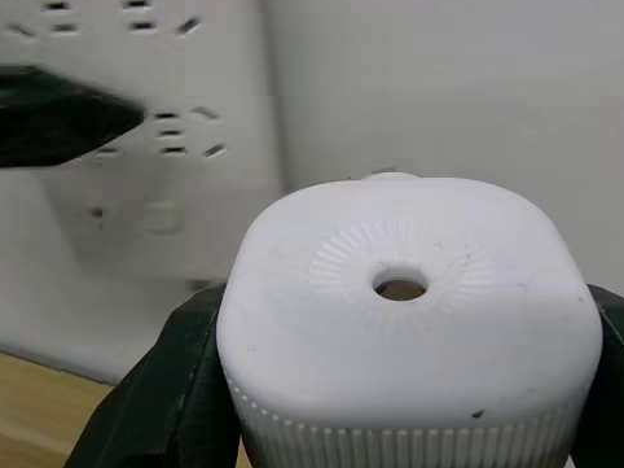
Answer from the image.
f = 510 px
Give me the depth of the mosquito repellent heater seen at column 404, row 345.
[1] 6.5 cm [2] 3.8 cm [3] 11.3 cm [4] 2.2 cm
[1] 6.5 cm
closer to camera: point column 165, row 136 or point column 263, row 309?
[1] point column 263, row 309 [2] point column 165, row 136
[1] point column 263, row 309
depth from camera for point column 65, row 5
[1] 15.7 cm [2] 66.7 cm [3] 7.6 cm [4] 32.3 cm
[1] 15.7 cm
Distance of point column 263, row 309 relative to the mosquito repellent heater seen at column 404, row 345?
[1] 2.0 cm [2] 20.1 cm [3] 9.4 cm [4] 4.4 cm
[1] 2.0 cm
